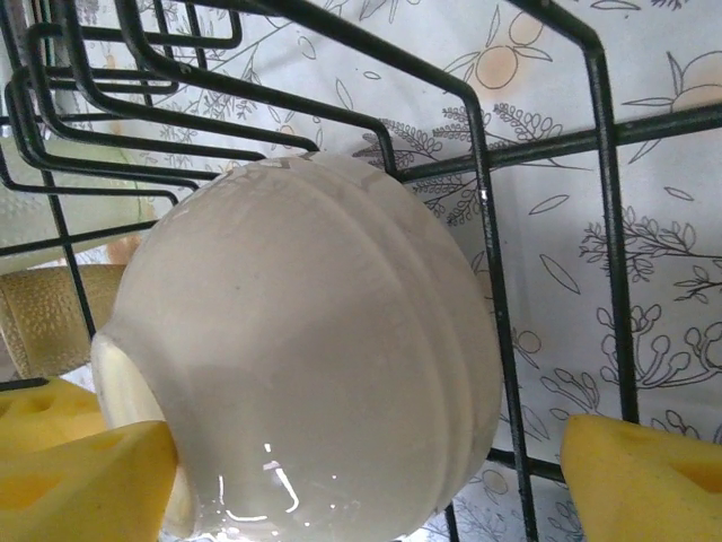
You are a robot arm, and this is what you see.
Q1. If the pale-green cup at <38, 215> is the target, is a rightward correction in the camera view the wrong move?
A1. Yes.

Q2. Someone facing the camera is told to glance toward the amber-brown cup at <45, 315>. With 12 o'clock straight ahead, should they glance nearer 9 o'clock or 3 o'clock?
A2. 3 o'clock.

Q3. If a printer prints this photo starting from its bottom edge, which of the pale-green cup at <38, 215> or the amber-brown cup at <45, 315> gets printed first?
A3. The amber-brown cup.

